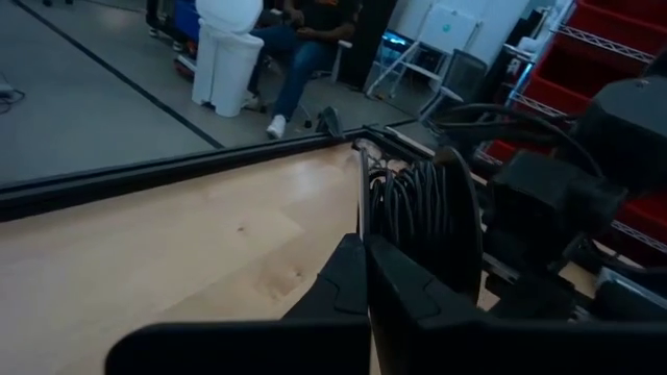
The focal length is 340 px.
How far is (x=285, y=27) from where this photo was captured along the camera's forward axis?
2715 mm

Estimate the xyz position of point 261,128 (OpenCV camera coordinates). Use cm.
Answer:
(-59.0, -48.7, 266.4)

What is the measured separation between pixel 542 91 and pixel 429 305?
1786 mm

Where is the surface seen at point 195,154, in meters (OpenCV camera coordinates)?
(-0.155, -0.039, 0.372)

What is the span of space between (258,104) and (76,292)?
113.88 inches

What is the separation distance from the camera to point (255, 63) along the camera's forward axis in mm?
2557

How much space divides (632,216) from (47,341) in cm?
178.4

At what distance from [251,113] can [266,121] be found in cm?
16.4

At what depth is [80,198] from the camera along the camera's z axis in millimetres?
279

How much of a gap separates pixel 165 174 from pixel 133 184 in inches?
1.22

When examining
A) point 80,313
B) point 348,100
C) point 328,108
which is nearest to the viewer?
point 80,313

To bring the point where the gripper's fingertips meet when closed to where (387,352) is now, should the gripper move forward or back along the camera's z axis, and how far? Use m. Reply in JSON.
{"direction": "back", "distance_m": 0.030}

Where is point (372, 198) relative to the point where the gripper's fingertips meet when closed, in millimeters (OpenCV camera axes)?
(4, -16, 21)

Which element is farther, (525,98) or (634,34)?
(525,98)

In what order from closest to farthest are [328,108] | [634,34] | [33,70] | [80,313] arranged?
[80,313]
[328,108]
[634,34]
[33,70]

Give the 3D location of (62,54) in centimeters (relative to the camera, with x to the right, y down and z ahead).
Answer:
(-206.1, -102.2, 251.3)

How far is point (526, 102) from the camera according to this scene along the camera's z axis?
158.3 centimetres

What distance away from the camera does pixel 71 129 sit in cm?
174.6

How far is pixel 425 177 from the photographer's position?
13.4 cm

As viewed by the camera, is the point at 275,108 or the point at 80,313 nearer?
the point at 80,313

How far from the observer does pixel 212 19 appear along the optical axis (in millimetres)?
2343

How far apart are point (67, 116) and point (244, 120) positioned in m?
1.143

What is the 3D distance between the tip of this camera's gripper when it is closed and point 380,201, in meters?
0.026

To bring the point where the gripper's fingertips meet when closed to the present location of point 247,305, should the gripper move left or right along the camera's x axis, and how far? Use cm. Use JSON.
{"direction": "left", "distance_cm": 7.7}

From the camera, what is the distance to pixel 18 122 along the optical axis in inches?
64.51

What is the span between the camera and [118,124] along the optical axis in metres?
1.953

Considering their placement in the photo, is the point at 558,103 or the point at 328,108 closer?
the point at 328,108
